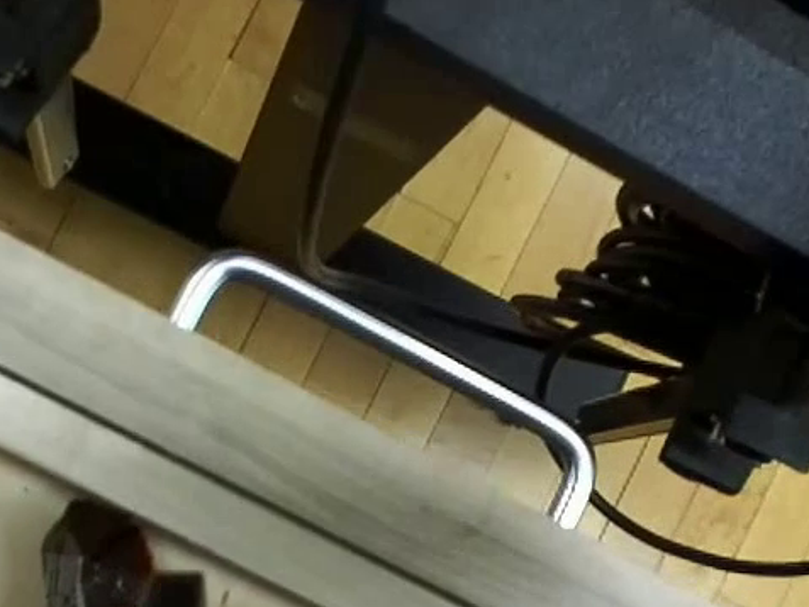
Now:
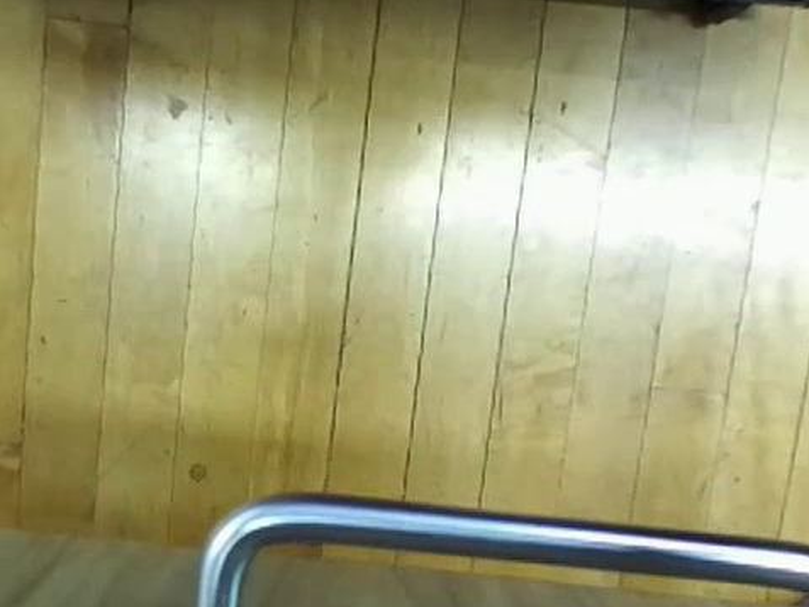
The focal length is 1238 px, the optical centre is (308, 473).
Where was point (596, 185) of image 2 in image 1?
hidden
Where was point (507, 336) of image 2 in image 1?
out of view
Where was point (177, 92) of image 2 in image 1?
hidden
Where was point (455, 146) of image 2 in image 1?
hidden
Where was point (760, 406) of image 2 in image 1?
out of view
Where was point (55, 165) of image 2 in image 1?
out of view
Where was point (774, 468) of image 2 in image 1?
out of view
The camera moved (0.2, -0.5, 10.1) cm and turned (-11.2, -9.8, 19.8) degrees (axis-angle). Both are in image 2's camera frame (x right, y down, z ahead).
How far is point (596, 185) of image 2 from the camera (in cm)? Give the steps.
Same point in image 1: hidden, so can't triangulate
Depth by eye ≈ 89.5 cm
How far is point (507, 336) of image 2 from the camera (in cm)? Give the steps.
Same point in image 1: out of view, so can't triangulate
Depth by eye ≈ 91.4 cm
